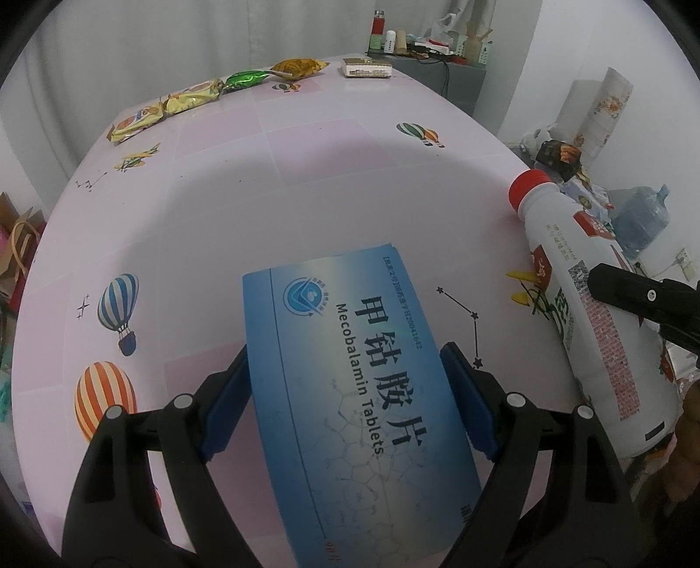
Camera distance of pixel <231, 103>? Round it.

About 11 inches.

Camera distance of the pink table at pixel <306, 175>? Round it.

About 8 inches.

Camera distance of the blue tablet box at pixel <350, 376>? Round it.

About 3 inches.

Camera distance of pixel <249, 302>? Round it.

About 4 inches.

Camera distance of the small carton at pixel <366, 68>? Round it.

About 13 inches.

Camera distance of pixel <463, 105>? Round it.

About 40 inches.

